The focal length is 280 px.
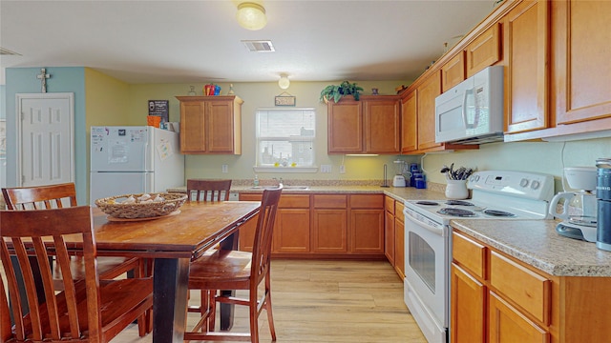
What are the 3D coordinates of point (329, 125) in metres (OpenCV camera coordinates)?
(0.32, -0.62, 3.77)

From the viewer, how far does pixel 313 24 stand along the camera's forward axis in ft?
8.09

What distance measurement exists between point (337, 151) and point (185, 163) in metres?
2.24

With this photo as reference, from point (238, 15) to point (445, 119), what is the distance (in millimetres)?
1804

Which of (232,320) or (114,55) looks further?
(114,55)

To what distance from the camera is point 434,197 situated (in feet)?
8.95

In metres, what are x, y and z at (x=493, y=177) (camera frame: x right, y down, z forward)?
(1.41, 0.05, 2.14)

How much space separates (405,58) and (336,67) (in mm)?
800

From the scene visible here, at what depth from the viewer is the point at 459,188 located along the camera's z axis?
8.46ft

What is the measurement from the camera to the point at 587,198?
3.99 ft

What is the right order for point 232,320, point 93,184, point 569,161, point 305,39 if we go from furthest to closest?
1. point 93,184
2. point 305,39
3. point 232,320
4. point 569,161

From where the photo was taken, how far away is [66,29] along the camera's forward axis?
8.53 feet

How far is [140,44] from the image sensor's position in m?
2.91

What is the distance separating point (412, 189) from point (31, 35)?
436 cm

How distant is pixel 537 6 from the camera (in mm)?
1363

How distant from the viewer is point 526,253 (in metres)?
1.00

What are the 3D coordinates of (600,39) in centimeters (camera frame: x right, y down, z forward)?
(110, -49, 106)

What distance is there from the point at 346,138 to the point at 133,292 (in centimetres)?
295

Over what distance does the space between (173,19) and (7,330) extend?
7.60 ft

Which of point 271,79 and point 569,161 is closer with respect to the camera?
point 569,161

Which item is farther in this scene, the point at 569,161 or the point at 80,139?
the point at 80,139

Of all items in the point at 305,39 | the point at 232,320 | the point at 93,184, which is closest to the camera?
the point at 232,320

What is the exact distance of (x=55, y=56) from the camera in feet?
10.7
